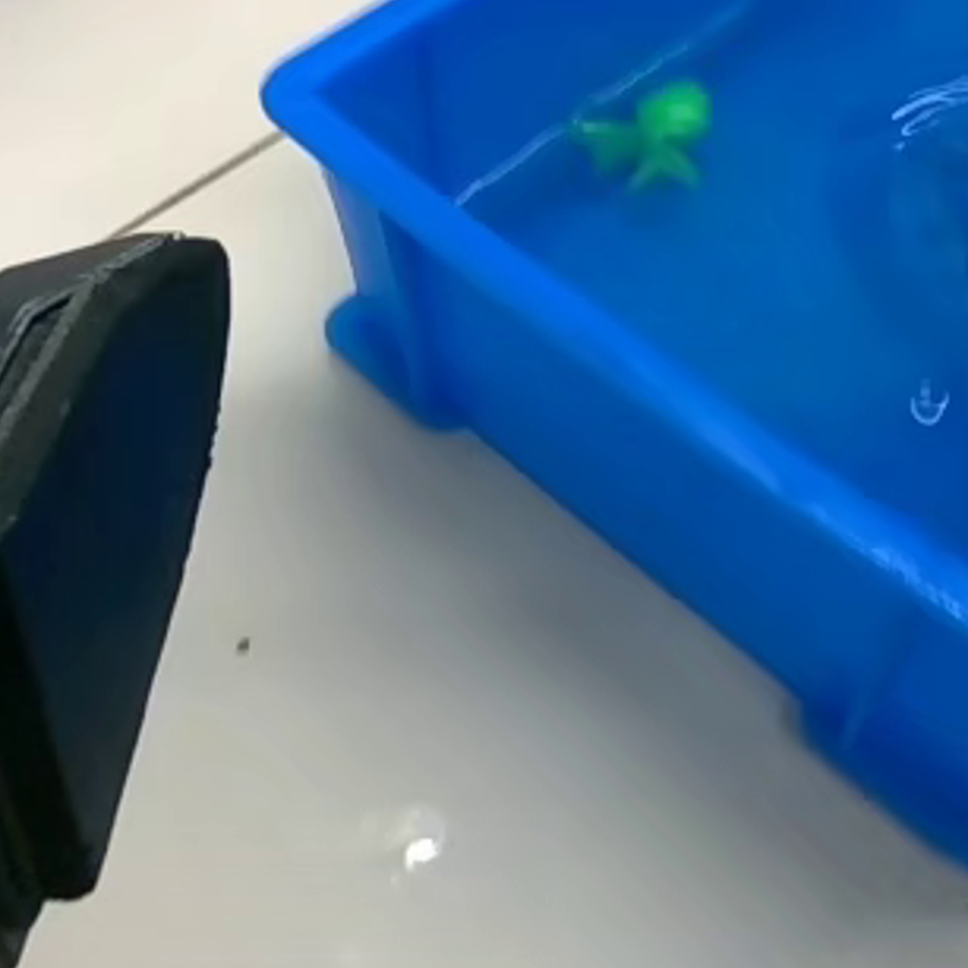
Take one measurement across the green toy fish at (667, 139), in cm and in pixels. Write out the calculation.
Physical size ≈ 3.1 cm
Edge pixels: (596, 169), (707, 124)
Size in the image = √((707 - 596)² + (169 - 124)²) = 120 px
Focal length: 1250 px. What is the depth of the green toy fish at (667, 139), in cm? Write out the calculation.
Distance from the camera = focal length × physical size / size in the image = 1250 × 3.1 / 120 = 32.3 cm
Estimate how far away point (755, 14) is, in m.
0.344
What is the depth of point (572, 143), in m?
0.311
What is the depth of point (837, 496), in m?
0.180
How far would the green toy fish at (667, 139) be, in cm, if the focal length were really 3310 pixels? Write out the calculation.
Distance from the camera = focal length × physical size / size in the image = 3310 × 3.1 / 120 = 85.5 cm
